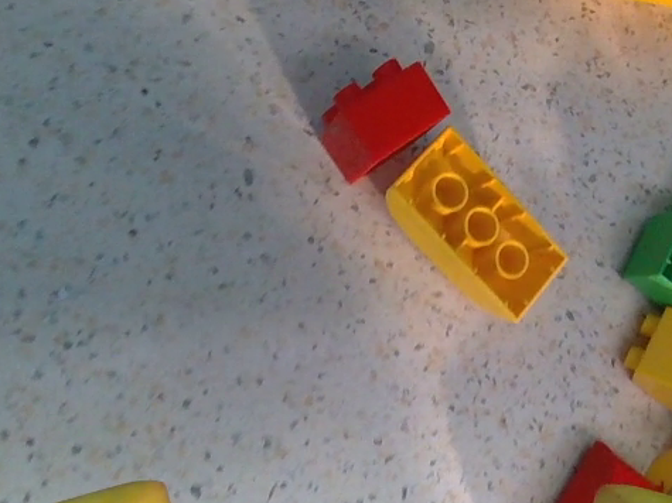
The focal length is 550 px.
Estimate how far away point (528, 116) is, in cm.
21.9
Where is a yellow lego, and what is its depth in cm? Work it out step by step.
Pixel: (449, 202)
Edges: (413, 163), (535, 297)
Span in pixels = √((535 − 413)² + (297 − 163)²) = 181 px
Actual span ≈ 6.2 cm
Distance = focal length × actual span / span in pixels = 550 × 6.2 / 181 = 18.8 cm
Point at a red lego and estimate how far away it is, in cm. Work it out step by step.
Pixel: (369, 122)
Edges: (327, 150), (431, 80)
Span in pixels = √((431 − 327)² + (150 − 80)²) = 125 px
Actual span ≈ 4.1 cm
Distance = focal length × actual span / span in pixels = 550 × 4.1 / 125 = 18.0 cm
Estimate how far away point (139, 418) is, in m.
0.174
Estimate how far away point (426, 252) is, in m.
0.197
